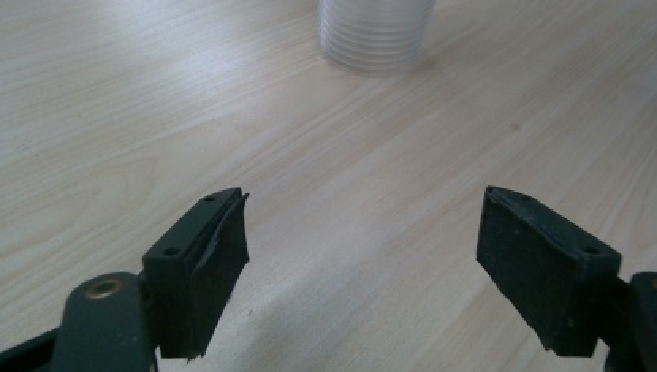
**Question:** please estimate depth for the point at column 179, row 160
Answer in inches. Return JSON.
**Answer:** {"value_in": 6.7}

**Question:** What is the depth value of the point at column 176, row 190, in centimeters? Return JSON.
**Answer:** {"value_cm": 15.9}

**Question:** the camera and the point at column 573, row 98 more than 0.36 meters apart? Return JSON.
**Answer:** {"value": false}

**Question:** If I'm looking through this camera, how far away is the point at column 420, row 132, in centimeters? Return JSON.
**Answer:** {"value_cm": 19.1}

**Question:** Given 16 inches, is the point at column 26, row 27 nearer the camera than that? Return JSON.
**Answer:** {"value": true}

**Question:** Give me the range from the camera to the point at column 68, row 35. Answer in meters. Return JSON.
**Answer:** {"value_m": 0.224}

